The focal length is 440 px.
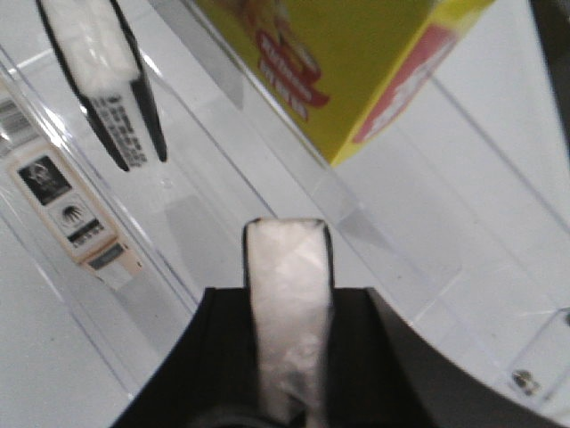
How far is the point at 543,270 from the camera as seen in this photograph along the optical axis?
341 millimetres

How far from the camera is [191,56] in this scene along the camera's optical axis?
0.34 m

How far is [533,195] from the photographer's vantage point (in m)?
0.36

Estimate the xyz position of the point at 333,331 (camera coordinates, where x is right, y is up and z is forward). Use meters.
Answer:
(0.011, -0.028, 0.098)

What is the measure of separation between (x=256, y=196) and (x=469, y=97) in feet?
0.69

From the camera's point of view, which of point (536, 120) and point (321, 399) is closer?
point (321, 399)

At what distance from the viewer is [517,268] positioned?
0.34 metres

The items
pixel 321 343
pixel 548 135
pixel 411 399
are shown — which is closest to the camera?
pixel 411 399

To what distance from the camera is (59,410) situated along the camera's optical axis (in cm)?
25.7

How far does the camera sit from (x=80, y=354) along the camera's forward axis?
268 millimetres

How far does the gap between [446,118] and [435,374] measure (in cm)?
32.7

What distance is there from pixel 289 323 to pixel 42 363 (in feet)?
0.75

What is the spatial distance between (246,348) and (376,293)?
38 mm

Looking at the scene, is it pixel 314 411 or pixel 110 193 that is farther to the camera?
pixel 110 193

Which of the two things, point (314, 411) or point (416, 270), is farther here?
point (416, 270)

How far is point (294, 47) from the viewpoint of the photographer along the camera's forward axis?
5.70 inches

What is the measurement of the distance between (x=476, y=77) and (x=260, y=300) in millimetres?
365

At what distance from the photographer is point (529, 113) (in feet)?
1.27

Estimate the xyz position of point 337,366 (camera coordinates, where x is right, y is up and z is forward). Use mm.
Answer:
(11, -32, 87)

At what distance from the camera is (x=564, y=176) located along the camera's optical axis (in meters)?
0.37

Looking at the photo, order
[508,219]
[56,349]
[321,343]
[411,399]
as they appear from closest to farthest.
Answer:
[411,399], [321,343], [56,349], [508,219]

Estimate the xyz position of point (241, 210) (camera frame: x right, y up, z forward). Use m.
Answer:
(-0.029, -0.005, 0.313)

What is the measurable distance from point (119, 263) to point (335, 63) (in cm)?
16.3
